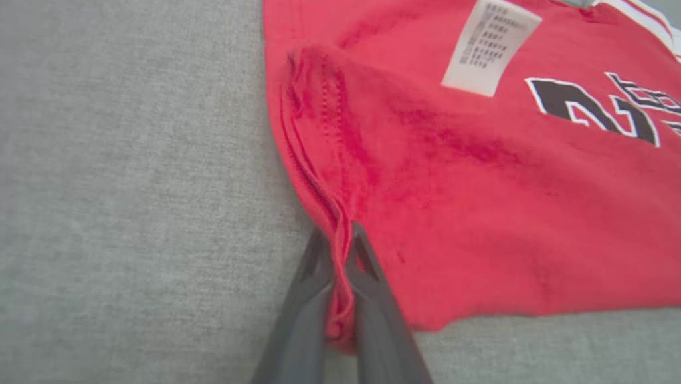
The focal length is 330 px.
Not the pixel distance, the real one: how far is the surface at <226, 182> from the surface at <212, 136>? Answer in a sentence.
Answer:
A straight line from the surface at <226, 182> to the surface at <212, 136> would be 0.7 inches long.
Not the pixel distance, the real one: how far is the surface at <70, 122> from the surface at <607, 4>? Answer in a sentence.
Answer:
A straight line from the surface at <70, 122> to the surface at <607, 4> would be 13.9 inches long.
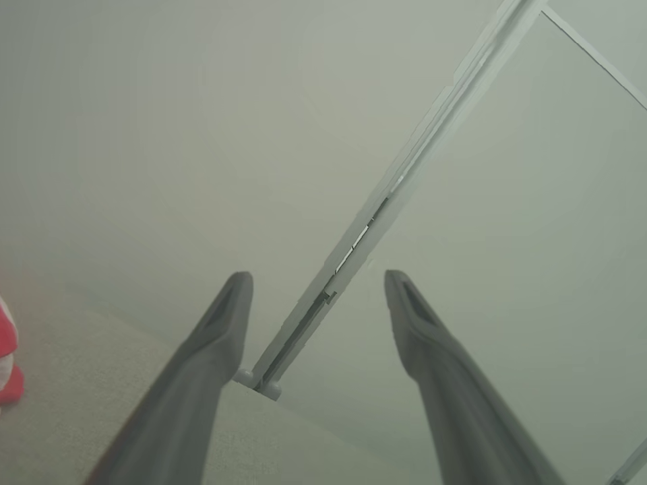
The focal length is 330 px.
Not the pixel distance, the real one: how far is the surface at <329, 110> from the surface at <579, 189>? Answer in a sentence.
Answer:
A straight line from the surface at <329, 110> to the surface at <579, 189> would be 23.0 inches long.
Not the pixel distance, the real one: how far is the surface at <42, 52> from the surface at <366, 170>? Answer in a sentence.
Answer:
A straight line from the surface at <42, 52> to the surface at <366, 170> would be 25.2 inches long.
